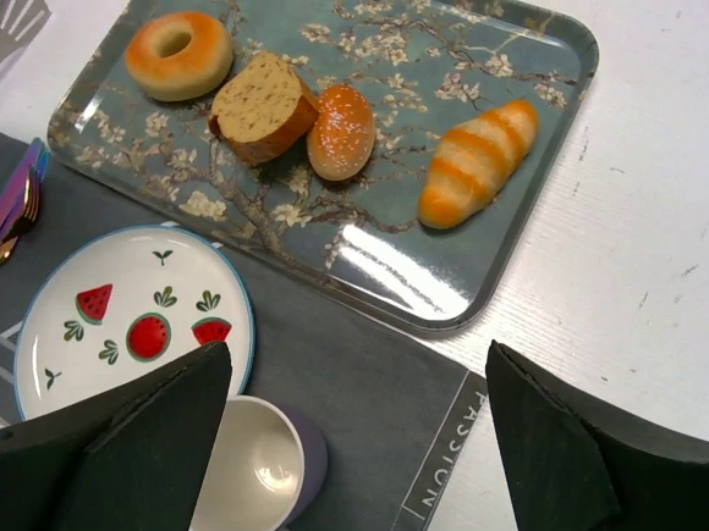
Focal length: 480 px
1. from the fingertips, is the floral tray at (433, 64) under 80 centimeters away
yep
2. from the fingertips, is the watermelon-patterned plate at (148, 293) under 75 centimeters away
yep
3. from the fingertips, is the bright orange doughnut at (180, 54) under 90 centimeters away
yep
